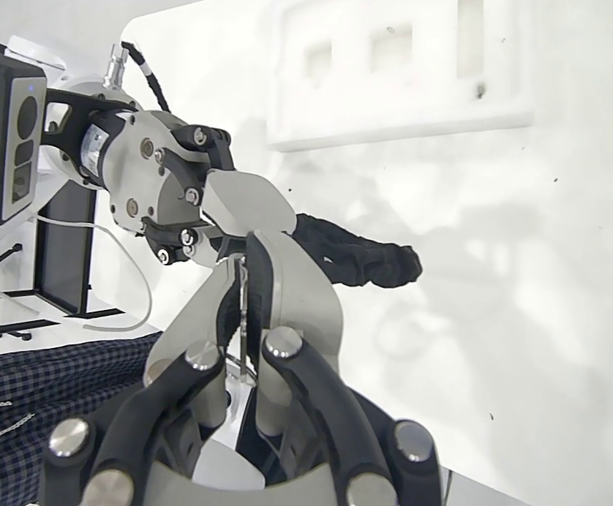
| d(the surface at x=72, y=159, the surface at x=387, y=188) | 36 cm |
| straight-line distance the surface at x=280, y=84 to the surface at x=558, y=69 | 32 cm |
| depth at the surface at x=237, y=55 | 55 cm |
| the surface at x=387, y=188 z-depth | 46 cm |
| the surface at x=72, y=159 observed depth | 21 cm |
